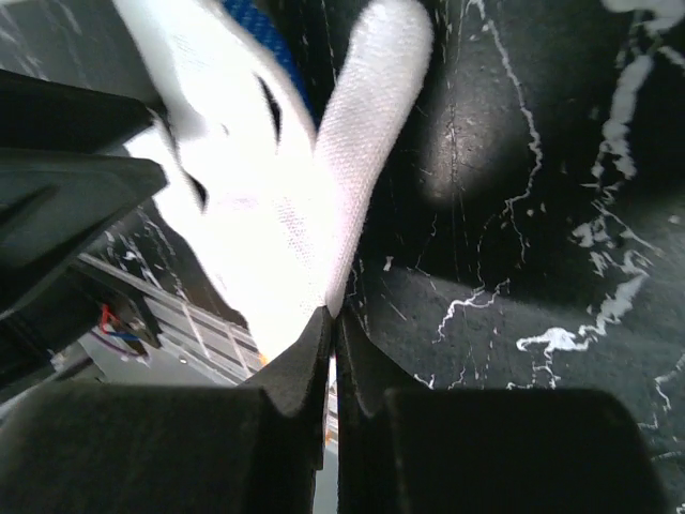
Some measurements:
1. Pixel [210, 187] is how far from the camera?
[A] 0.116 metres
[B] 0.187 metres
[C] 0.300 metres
B
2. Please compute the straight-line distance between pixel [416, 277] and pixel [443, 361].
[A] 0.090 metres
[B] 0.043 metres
B
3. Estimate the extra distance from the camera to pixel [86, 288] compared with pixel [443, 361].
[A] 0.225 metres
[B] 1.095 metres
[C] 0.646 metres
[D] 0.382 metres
A
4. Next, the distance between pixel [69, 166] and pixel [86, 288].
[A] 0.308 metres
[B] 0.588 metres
A
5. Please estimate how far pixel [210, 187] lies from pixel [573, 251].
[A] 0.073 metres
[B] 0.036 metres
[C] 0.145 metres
C
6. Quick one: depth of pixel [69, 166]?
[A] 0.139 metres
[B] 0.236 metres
A
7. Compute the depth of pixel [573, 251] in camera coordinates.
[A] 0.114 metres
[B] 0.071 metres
A
